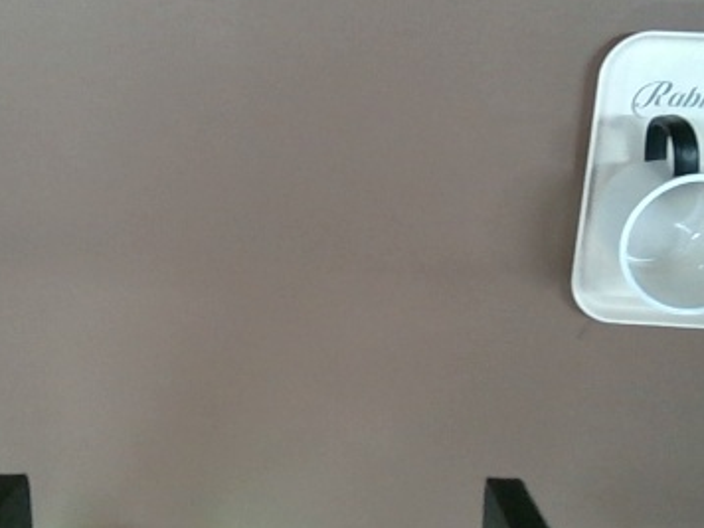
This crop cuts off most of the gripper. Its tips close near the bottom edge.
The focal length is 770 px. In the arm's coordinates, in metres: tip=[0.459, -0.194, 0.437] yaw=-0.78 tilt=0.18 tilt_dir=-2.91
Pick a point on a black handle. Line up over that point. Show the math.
Black handle: pixel (665, 127)
Going straight down, the gripper lands at: (347, 170)
Gap right in the picture ≈ 0.215 m
Gap up in the picture ≈ 0.037 m
Picture right, in the arm's axes = (cos(yaw), sin(yaw)) = (cos(-0.78), sin(-0.78)) = (0.711, -0.703)
Picture up, in the arm's axes = (-sin(yaw), cos(yaw)) = (0.703, 0.711)
Move = gap right × picture right + gap up × picture up = 0.215 × (0.711, -0.703) + 0.037 × (0.703, 0.711) = (0.179, -0.125) m
New position = tip + move = (0.459, -0.194) + (0.179, -0.125) = (0.638, -0.319) m
Distance to move = √(0.179² + (-0.125)²) = 0.218 m
Already lined up (within 0.02 m)? 0.218 ≥ 0.02, so no
